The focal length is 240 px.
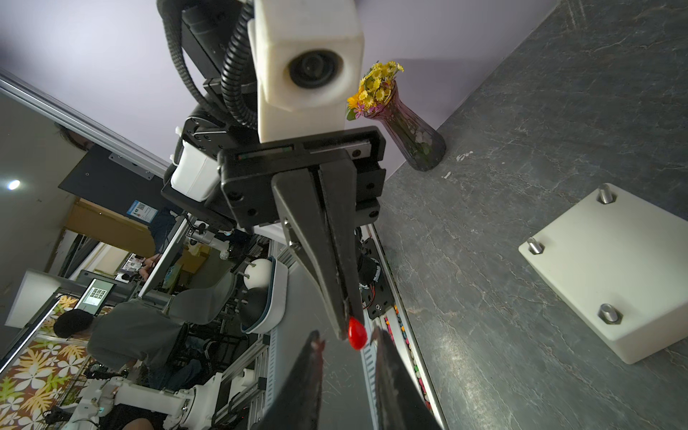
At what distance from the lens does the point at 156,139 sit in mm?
636

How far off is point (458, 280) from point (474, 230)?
0.094 m

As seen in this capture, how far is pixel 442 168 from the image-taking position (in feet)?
1.957

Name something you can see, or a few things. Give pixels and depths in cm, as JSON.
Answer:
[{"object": "held sleeve", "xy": [357, 335], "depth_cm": 10.1}]

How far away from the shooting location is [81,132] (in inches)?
23.31

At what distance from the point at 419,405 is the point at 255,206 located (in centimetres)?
11.5

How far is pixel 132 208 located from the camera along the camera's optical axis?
0.745 m

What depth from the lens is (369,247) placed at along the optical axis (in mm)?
649

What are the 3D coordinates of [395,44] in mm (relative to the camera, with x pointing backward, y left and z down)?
(-595, -121, -379)

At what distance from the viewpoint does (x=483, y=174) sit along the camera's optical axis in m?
0.503

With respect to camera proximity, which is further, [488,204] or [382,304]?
[382,304]

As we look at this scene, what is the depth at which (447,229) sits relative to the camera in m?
0.505

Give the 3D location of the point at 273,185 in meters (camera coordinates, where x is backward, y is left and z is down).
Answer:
(-0.124, 0.037, -0.011)

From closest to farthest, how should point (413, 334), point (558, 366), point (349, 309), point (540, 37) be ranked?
point (349, 309) → point (558, 366) → point (413, 334) → point (540, 37)

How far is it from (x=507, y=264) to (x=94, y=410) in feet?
3.884

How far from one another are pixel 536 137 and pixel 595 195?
244 mm

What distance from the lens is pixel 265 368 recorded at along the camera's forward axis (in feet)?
2.465

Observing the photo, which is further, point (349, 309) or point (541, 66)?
point (541, 66)
